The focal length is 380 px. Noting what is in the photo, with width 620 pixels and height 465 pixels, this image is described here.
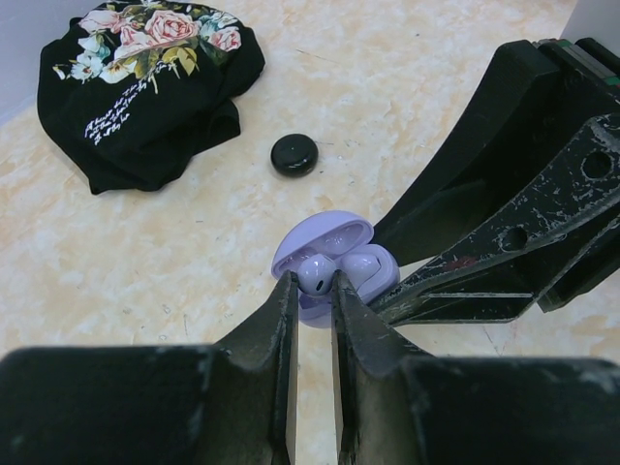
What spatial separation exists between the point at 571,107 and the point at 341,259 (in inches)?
3.77

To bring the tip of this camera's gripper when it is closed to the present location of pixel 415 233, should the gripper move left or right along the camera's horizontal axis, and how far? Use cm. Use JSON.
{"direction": "right", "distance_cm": 4.4}

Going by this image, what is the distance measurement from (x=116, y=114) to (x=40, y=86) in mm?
119

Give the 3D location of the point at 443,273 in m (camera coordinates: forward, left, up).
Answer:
(0.140, -0.047, -0.015)

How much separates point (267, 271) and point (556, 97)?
0.853ft

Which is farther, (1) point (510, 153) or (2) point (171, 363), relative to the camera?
(1) point (510, 153)

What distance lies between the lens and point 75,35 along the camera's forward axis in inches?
16.83

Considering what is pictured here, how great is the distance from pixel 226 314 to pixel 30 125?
1.302 feet

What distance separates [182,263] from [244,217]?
7.3 cm

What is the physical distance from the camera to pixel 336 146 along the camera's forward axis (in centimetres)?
39.8

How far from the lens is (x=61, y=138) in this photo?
40.5 centimetres

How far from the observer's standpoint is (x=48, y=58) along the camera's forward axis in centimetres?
41.7

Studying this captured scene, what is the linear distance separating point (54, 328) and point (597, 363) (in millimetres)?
412

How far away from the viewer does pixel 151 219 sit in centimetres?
38.7

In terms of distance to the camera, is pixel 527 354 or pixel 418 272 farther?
pixel 418 272

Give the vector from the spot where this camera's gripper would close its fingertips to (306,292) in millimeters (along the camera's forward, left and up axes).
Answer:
(8, 4, -5)

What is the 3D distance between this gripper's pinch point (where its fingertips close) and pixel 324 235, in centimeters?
1.9

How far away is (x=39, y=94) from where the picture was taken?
415 mm

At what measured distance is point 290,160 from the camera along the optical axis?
0.373 m

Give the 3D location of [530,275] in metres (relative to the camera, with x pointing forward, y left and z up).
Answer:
(0.152, -0.087, -0.017)

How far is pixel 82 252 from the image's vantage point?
37.8 cm

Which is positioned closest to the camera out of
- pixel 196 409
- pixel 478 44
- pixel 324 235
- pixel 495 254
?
pixel 196 409

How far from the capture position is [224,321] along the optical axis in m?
0.323

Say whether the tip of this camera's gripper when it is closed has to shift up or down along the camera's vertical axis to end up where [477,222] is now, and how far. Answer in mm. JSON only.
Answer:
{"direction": "up", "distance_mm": 24}

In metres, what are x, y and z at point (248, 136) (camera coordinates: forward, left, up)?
(0.424, 0.075, 0.109)

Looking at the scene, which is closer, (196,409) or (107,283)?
(196,409)

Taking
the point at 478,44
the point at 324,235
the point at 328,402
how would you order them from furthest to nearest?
1. the point at 478,44
2. the point at 328,402
3. the point at 324,235
